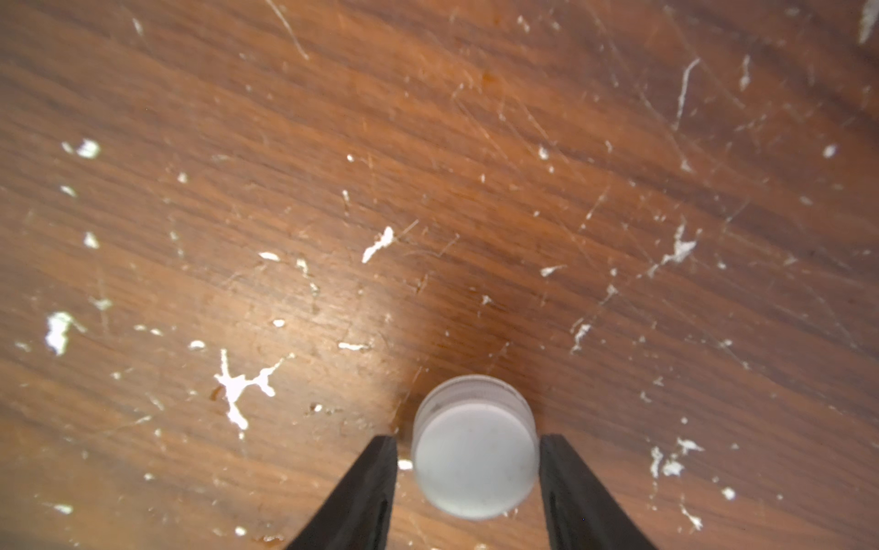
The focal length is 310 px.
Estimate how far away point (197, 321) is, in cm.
9.8
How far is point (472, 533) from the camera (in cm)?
11.4
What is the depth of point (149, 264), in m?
0.10
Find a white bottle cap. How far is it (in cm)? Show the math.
Location: (474, 432)
Edge pixels: (411, 447), (538, 447)
Size in pixels = 538 - 411 = 127 px
True size ~ 3.6 cm
Distance = focal length * true size / size in pixels = 310 * 3.6 / 127 = 8.8 cm
